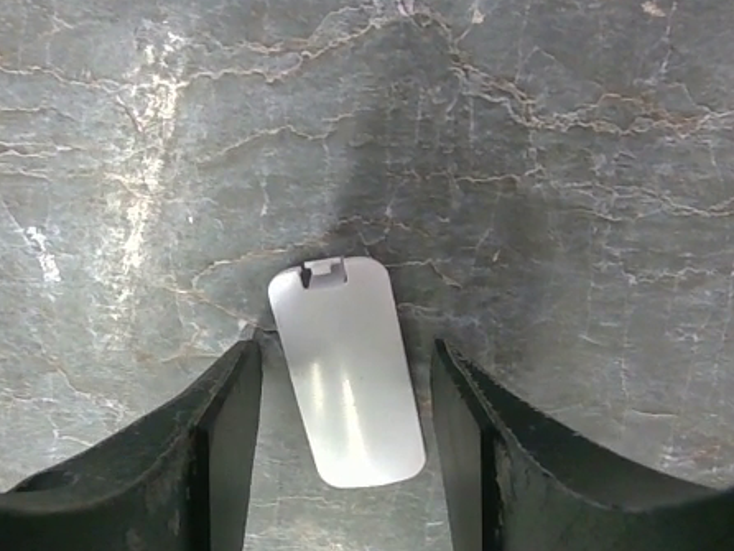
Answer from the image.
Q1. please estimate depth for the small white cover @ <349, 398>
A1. 14.9cm

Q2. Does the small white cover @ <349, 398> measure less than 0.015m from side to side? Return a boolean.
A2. false

